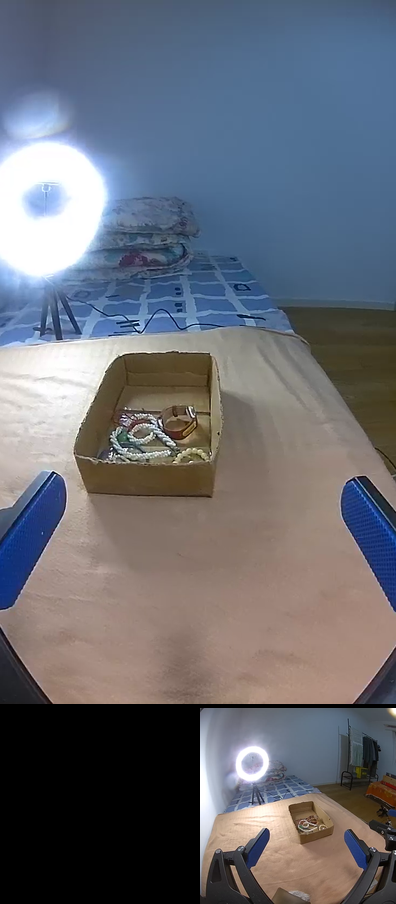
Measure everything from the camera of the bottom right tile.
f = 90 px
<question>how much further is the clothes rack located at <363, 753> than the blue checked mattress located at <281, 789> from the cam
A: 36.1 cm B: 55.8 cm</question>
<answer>B</answer>
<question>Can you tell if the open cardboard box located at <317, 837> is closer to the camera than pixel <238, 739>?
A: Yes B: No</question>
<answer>A</answer>
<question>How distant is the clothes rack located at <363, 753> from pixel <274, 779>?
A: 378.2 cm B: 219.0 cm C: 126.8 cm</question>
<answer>B</answer>
